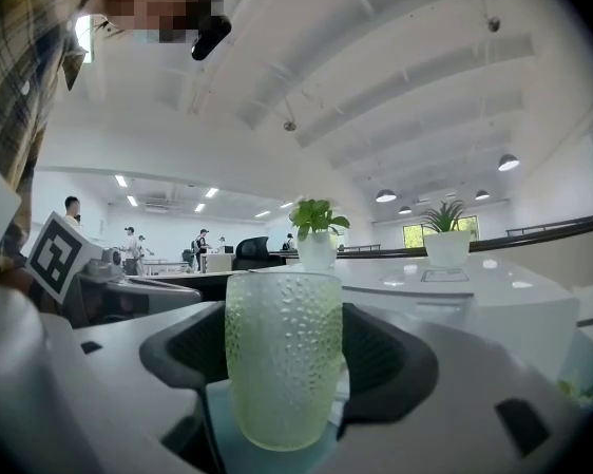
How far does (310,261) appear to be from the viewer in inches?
11.26

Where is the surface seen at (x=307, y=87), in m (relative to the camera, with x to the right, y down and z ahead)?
(0.223, -2.470, 2.007)

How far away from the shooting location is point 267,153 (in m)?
3.116

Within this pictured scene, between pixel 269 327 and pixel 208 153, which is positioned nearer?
pixel 269 327

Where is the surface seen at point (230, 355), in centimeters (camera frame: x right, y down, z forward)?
(-3.4, 6.3, 7.0)

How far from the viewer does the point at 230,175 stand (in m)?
2.673

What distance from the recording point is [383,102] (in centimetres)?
215.3

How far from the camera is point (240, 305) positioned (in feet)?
0.234

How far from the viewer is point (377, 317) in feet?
0.217

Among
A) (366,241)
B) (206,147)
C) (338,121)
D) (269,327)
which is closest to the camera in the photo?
(269,327)

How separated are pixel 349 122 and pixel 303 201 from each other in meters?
3.618

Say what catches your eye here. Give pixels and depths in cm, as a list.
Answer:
- cup (283, 357): 6.5 cm

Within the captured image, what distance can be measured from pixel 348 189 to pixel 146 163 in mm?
5216

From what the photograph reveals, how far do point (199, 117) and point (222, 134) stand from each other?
52.3 centimetres

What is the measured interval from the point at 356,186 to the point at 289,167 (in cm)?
258.8

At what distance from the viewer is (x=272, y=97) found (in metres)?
2.114

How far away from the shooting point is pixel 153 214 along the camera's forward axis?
4191 mm

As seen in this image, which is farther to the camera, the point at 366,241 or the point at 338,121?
the point at 366,241
